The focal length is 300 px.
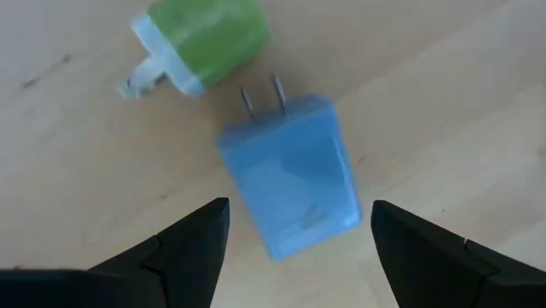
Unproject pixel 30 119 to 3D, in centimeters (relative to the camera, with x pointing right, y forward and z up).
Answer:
(-9.1, 11.3, 1.3)

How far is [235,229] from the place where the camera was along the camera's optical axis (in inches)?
5.80

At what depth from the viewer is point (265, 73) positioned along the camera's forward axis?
12.5 cm

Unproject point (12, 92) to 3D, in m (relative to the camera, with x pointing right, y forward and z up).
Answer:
(-0.094, 0.109, 0.022)

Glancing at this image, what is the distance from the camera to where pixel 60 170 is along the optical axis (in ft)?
0.398

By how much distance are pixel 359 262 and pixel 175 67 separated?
14.3 cm

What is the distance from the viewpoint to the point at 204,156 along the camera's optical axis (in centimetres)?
13.2

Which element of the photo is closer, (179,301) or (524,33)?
(179,301)

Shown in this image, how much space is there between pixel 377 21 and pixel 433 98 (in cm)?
4.7

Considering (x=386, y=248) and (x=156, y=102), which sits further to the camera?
(x=156, y=102)

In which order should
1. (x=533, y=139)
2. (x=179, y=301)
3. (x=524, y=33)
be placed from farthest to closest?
(x=533, y=139) > (x=524, y=33) > (x=179, y=301)

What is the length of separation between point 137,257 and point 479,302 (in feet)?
0.226

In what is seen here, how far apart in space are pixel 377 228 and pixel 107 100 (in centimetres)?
11.0

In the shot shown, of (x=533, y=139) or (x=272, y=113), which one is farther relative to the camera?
(x=533, y=139)

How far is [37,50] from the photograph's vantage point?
0.348ft

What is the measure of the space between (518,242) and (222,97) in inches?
8.19

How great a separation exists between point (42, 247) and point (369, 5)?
173 millimetres

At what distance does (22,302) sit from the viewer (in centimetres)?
3.6

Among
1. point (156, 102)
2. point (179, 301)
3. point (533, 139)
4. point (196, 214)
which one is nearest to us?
point (179, 301)

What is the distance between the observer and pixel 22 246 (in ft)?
0.421

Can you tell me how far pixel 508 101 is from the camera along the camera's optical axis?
0.155 meters

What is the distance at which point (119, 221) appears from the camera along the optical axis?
134 millimetres

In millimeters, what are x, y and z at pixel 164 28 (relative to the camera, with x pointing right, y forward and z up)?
(-31, 86, 35)
